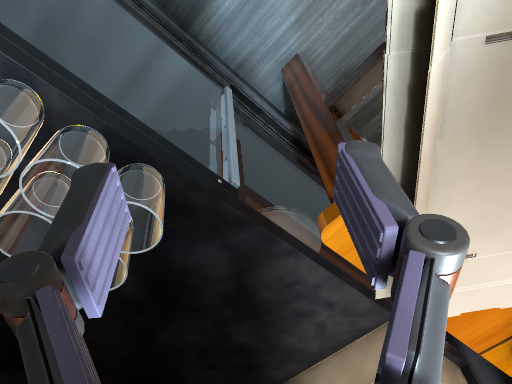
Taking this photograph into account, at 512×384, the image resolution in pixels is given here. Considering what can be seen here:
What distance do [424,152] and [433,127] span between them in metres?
0.02

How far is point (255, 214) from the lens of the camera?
417 mm

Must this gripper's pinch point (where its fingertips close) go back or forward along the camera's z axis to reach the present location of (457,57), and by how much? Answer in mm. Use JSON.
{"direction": "forward", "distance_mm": 155}

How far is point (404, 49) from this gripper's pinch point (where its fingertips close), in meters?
0.21

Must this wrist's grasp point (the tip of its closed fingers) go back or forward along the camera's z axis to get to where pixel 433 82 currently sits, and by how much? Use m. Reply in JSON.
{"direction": "forward", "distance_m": 0.137}

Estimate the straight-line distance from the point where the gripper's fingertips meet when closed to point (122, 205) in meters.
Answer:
0.04

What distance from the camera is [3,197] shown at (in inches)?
14.36

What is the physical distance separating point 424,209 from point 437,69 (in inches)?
5.19

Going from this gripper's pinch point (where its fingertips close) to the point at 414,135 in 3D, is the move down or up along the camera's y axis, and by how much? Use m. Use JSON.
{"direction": "up", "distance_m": 0.046}

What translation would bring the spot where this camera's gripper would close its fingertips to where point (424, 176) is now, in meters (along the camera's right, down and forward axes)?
(0.142, -0.013, 0.188)

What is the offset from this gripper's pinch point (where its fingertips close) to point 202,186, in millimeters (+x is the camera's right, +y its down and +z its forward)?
(-41, -6, 240)

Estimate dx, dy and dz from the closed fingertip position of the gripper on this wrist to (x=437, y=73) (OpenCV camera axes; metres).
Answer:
(0.131, -0.081, 0.139)

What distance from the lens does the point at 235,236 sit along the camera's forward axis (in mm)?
414

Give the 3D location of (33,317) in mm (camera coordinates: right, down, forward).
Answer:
(-47, 26, 86)

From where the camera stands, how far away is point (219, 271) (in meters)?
0.44

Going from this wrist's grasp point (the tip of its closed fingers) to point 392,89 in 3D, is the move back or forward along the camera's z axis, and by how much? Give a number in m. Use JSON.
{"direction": "forward", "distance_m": 0.167}

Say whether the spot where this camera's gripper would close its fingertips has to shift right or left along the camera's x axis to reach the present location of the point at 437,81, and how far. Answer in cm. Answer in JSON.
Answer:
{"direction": "right", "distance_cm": 13.3}

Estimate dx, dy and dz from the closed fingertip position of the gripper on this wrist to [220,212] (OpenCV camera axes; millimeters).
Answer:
(-26, 19, 259)

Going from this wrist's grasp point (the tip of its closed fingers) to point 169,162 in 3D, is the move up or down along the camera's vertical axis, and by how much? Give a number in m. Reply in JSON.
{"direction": "up", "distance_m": 0.027}
